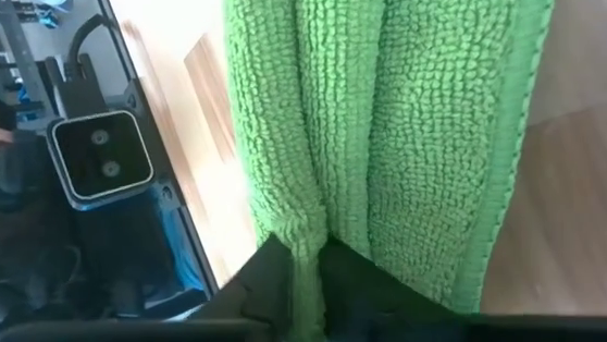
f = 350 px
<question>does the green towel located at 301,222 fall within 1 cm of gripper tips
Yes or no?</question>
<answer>no</answer>
